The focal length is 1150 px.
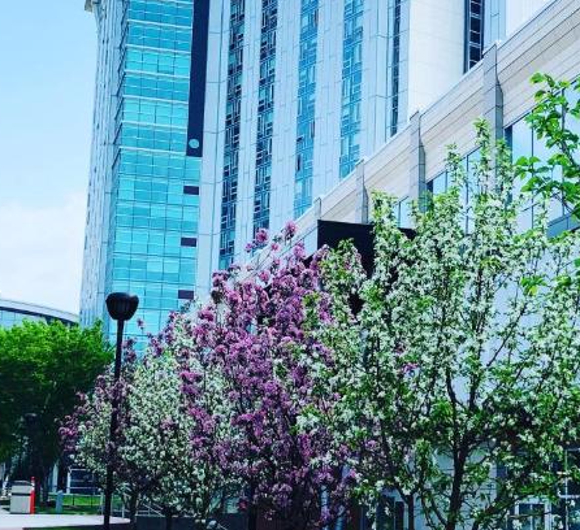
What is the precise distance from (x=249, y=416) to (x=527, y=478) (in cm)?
582

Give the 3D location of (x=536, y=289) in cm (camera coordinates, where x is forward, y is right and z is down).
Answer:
(1028, 222, 22)

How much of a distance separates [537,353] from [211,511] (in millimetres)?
11140

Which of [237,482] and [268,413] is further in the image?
[237,482]

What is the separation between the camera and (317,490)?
15227mm

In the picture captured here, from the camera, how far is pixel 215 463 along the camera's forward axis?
1897 centimetres

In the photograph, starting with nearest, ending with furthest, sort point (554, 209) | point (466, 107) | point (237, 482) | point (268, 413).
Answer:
point (268, 413) → point (237, 482) → point (554, 209) → point (466, 107)

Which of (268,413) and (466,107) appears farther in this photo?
(466,107)

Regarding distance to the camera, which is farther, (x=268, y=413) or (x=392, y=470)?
(x=268, y=413)

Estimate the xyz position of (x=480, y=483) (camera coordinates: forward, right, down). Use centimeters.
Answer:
(1037, 173, 198)

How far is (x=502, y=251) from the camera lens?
10374 mm

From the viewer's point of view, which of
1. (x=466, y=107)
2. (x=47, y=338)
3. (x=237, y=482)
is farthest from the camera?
(x=47, y=338)

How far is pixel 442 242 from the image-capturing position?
10.4 m

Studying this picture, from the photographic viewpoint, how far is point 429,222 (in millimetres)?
10576

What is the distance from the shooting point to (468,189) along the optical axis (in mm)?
12252

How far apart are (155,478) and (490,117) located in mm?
14229

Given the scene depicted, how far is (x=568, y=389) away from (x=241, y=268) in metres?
9.77

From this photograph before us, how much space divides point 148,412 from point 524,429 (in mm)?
16641

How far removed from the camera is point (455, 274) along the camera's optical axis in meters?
10.3

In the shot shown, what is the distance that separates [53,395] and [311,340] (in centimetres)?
5736

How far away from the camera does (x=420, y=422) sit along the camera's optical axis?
10.2 metres

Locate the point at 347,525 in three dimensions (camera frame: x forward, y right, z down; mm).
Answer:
(39439, 1992, 8921)

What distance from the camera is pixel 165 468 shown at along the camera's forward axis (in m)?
22.5
